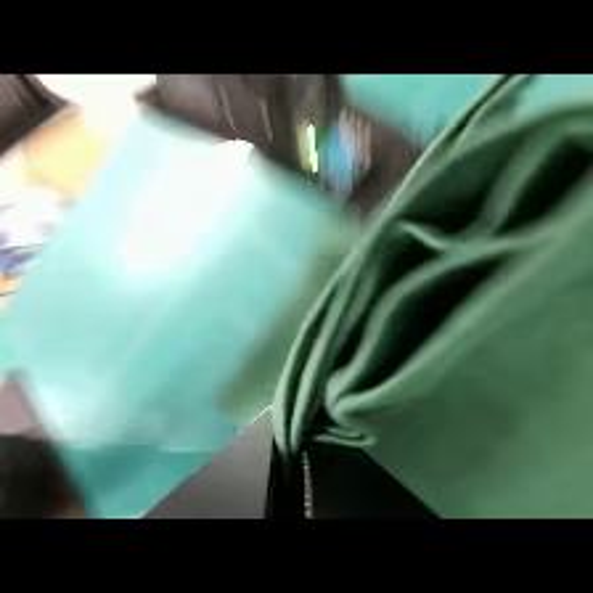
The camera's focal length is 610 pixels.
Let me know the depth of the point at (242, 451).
It's about 13.4 centimetres away.

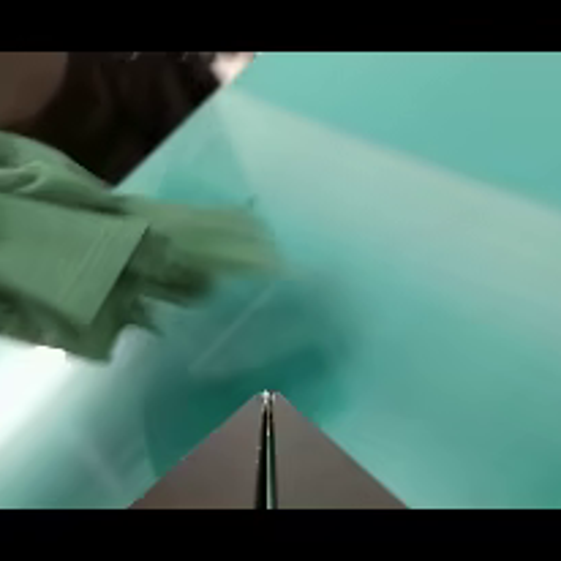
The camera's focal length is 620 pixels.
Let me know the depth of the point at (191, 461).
It's about 12.1 centimetres away.

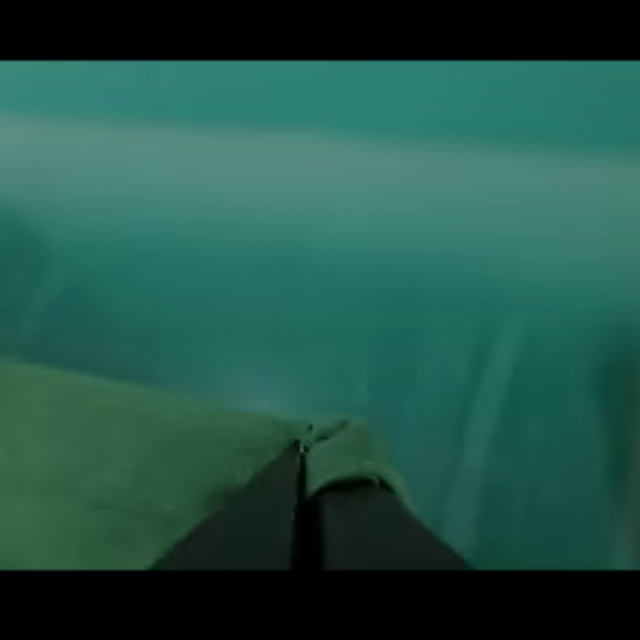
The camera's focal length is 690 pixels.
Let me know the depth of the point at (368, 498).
It's about 12.9 centimetres away.

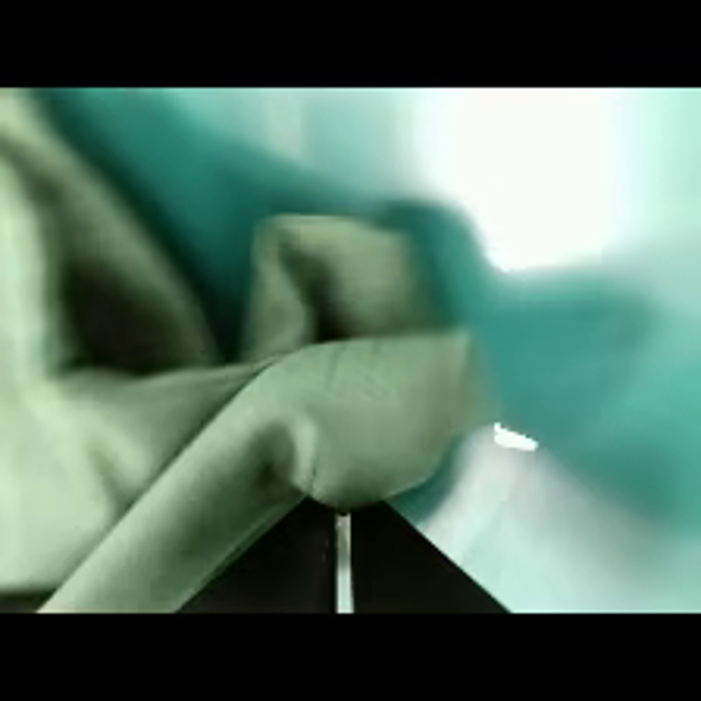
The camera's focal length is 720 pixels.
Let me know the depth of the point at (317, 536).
It's about 13.3 centimetres away.

